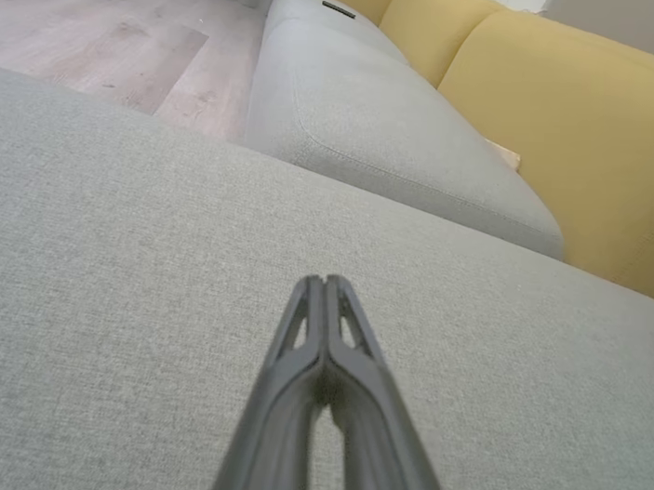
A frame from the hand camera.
Measured from the camera, the farther of the yellow backrest at 637,165 and point 405,79 is point 405,79.
A string stretched from the yellow backrest at 637,165 to point 148,189 would measure 0.84 meters.
By my estimate, point 420,318 is 0.31 meters from the camera.
In this image, the depth of point 2,213 is roughly 0.24 meters.
The image puts point 148,189 at a depth of 0.31 meters.
